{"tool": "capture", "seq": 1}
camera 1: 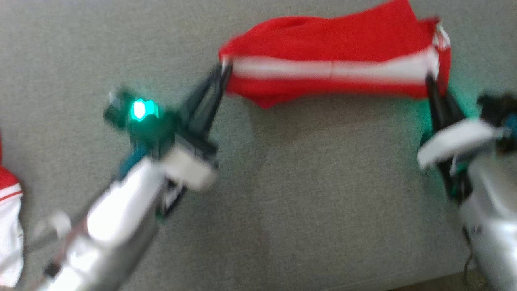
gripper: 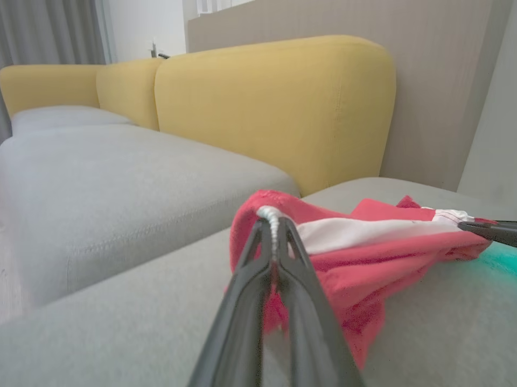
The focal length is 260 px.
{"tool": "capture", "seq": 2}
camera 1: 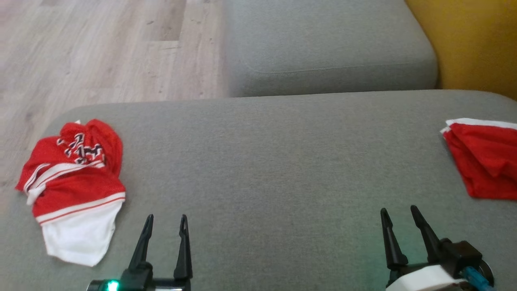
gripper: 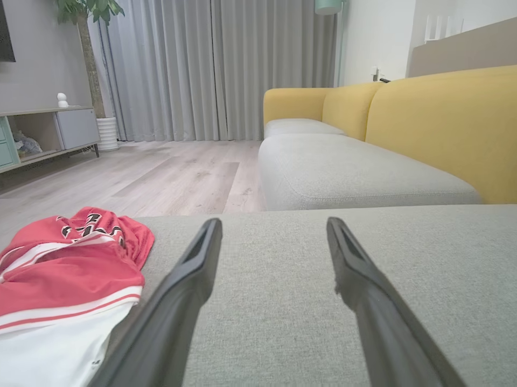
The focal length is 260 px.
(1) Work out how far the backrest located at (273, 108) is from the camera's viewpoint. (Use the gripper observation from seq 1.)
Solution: Approximately 76.6 centimeters.
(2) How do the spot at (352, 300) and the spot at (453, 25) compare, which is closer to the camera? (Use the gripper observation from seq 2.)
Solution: The spot at (352, 300).
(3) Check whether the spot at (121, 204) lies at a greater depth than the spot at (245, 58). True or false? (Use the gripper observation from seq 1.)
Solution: False.
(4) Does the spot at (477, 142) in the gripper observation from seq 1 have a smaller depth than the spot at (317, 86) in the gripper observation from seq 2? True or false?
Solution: True.
